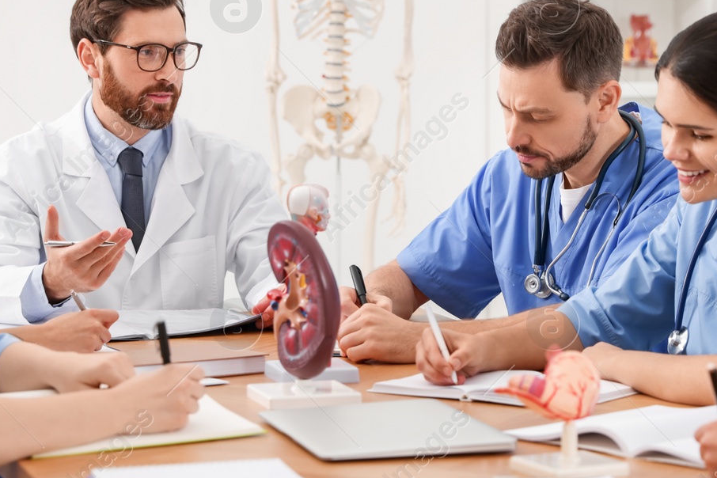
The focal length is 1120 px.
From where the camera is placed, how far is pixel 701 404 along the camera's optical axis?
1781mm

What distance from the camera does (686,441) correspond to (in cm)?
154

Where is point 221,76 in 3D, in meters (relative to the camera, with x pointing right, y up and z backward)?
(-0.59, 0.69, -4.76)

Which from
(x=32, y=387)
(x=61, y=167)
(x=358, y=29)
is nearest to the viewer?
(x=32, y=387)

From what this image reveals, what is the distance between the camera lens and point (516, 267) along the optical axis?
2.77m

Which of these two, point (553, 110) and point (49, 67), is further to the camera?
point (49, 67)

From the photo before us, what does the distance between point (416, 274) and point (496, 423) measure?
1248 mm

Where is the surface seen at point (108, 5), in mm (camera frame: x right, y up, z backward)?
(-663, 617, -2944)

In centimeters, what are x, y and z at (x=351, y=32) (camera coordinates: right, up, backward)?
(-3, 82, -442)

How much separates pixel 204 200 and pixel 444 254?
2.15 feet

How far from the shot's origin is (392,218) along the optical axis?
477cm

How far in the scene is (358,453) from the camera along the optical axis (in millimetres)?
1495

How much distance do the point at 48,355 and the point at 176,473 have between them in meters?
0.50

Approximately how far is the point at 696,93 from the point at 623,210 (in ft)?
2.21

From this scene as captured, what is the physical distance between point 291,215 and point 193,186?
470 mm

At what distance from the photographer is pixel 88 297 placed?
2935mm

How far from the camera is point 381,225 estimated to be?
4.94m

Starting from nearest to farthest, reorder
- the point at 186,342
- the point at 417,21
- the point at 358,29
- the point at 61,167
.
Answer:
the point at 186,342
the point at 61,167
the point at 358,29
the point at 417,21

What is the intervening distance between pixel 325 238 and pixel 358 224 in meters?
0.17

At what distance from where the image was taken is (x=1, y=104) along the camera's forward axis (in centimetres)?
452

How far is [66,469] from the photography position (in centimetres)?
147

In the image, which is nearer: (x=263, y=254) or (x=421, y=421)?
(x=421, y=421)

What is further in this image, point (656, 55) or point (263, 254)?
point (656, 55)
